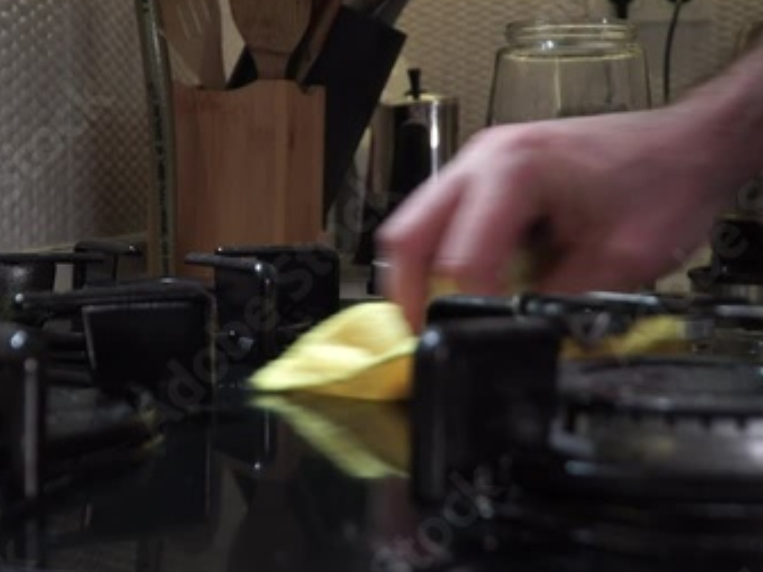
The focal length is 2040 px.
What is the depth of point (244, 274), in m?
1.22
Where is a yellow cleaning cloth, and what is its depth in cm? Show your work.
Location: (390, 347)
Edge pixels: (253, 374), (682, 333)
Span in the image = √((682 - 253)² + (374 - 333)²) = 431 px
True span ≈ 23.9 cm
Depth = focal length · true span / span in the image = 2040 · 23.9 / 431 = 113.1 cm
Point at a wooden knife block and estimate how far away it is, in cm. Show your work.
Location: (247, 165)
Edge pixels: (197, 272), (281, 80)
Span in the image = √((281 - 197)² + (272 - 80)²) = 210 px
True span ≈ 15.8 cm
Depth = focal length · true span / span in the image = 2040 · 15.8 / 210 = 153.5 cm
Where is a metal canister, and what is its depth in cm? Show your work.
Location: (408, 144)
Edge pixels: (376, 210), (436, 94)
Span in the image = √((436 - 376)² + (210 - 94)²) = 131 px
True span ≈ 11.2 cm
Depth = focal length · true span / span in the image = 2040 · 11.2 / 131 = 174.4 cm
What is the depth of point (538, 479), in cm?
91.3
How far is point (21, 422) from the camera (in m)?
0.93
